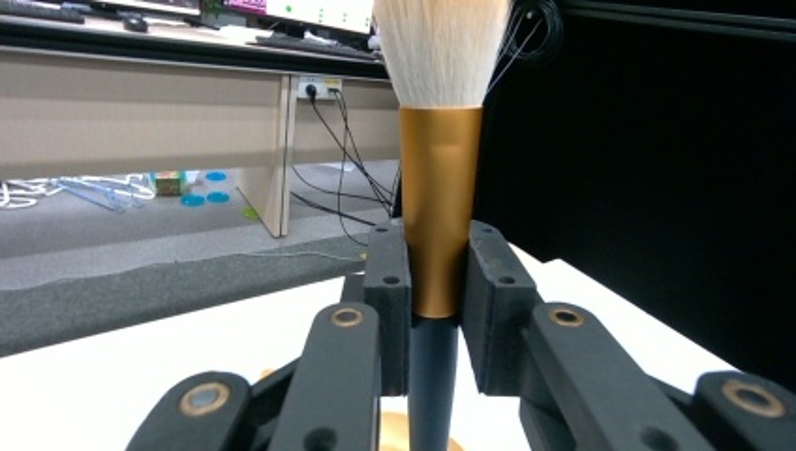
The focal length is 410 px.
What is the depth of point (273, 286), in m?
1.451
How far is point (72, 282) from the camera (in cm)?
127.5
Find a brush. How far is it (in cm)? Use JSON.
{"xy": [440, 32], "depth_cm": 7.7}
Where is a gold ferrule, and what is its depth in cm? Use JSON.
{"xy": [440, 132], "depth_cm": 8.5}
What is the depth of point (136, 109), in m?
1.216
